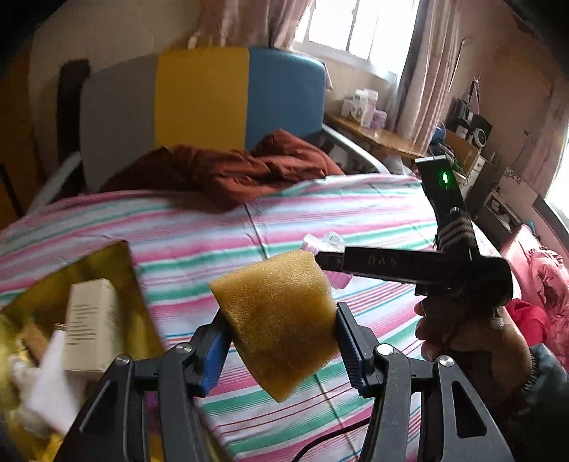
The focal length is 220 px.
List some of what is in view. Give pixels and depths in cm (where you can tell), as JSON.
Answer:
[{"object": "yellow sponge", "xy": [277, 284], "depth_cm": 9.8}, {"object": "open gold-lined box", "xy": [117, 256], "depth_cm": 21.0}, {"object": "wooden shelf", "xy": [377, 137], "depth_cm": 95.0}, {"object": "white carton", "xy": [92, 320]}, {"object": "rust-brown blanket", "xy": [227, 171], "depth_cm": 34.7}, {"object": "striped bed sheet", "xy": [355, 210], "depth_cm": 42.8}]

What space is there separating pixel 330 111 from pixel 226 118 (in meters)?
0.761

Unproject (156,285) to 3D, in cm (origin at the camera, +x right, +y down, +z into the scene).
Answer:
(-15.6, 4.5, 23.4)

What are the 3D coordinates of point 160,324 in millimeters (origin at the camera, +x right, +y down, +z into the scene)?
(-134, 82, 201)

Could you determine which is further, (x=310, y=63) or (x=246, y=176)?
(x=310, y=63)

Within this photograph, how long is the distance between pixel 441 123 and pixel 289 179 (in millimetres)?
1968

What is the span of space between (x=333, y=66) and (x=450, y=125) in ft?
4.888

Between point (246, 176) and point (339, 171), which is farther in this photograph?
point (339, 171)

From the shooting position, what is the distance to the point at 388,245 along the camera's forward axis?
1.210ft

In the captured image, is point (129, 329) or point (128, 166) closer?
point (129, 329)

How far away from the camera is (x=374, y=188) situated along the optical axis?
0.519 meters

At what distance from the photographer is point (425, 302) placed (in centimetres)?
13.6

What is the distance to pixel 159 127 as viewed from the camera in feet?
2.151

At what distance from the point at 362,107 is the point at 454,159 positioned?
95.3 cm

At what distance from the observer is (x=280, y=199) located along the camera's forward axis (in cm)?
40.1

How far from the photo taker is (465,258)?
0.321ft

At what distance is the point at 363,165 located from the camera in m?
0.762

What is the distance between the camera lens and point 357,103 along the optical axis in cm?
102.3
